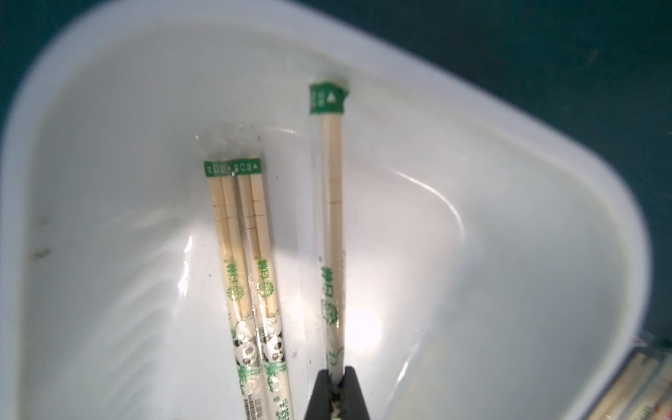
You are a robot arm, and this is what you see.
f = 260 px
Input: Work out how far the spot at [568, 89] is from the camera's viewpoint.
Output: Close to 115 millimetres.
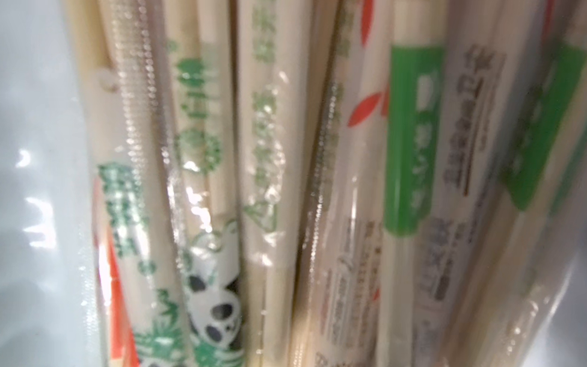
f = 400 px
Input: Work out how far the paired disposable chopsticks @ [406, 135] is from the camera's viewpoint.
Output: Close to 70 millimetres.
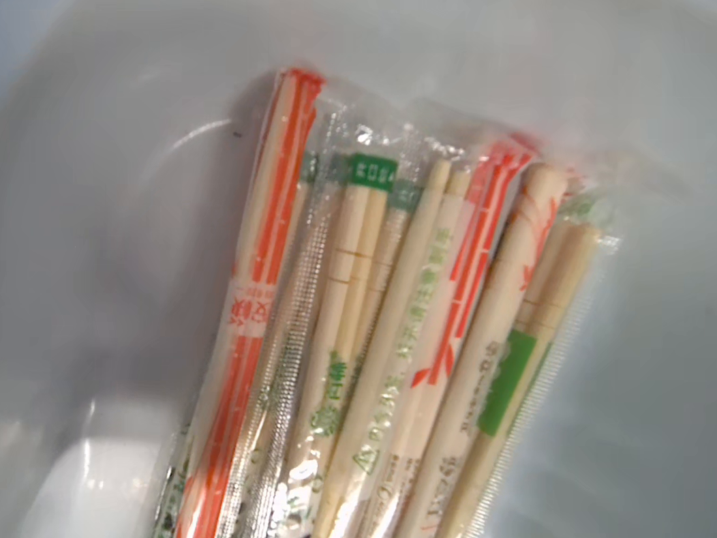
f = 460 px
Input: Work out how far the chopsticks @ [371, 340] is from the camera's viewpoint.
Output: Close to 115 millimetres.
